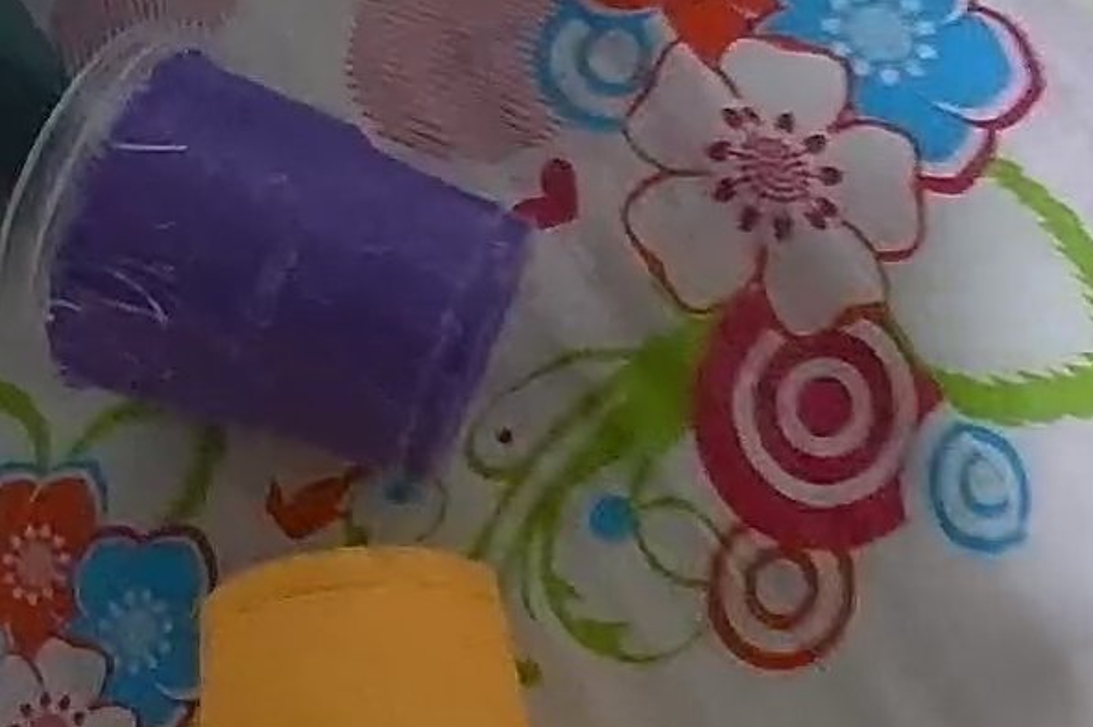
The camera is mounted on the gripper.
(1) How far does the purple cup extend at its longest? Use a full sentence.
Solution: The longest visible dimension of the purple cup is 8 centimeters.
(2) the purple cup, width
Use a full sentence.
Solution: The true width of the purple cup is 6 centimeters.
